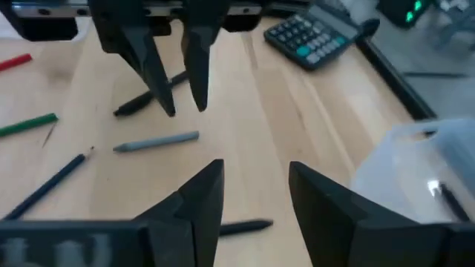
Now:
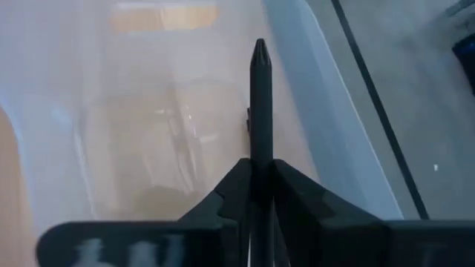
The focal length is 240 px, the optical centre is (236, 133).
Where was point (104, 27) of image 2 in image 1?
[346, 134]
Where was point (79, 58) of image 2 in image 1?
[343, 151]
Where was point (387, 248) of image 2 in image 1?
on the gripper
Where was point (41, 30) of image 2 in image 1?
[323, 138]
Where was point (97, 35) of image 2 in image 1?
[345, 139]
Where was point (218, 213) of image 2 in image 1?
on the gripper
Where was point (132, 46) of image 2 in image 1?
[363, 144]
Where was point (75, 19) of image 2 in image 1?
[333, 132]
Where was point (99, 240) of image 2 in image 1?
on the gripper
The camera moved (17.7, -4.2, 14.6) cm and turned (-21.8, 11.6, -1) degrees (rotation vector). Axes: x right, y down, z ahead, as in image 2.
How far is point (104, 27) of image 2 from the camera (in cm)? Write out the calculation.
In image 1: (346, 134)
Lens distortion: small
With the camera's turn undone = (346, 134) rotated by (21.8, -11.6, 1) degrees = (297, 43)
Shift in x = 297 - 104 = 193 px
Pixels from centre = 297 - 236 = 61 px
Depth = (focal length * move right - pixels from centre * move ahead) / shift = (240 * 17.7 - 61 * 14.6) / 193 = (4248 - 890.6) / 193 = 3357.4 / 193 = 17.4 cm
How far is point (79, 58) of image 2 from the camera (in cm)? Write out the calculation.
In image 1: (343, 151)
Lens distortion: small
With the camera's turn undone = (343, 151) rotated by (21.8, -11.6, 1) degrees = (292, 60)
Shift in x = 292 - 79 = 213 px
Pixels from centre = 292 - 236 = 56 px
Depth = (focal length * move right - pixels from centre * move ahead) / shift = (240 * 17.7 - 56 * 14.6) / 213 = (4248 - 817.6) / 213 = 3430.4 / 213 = 16.1 cm
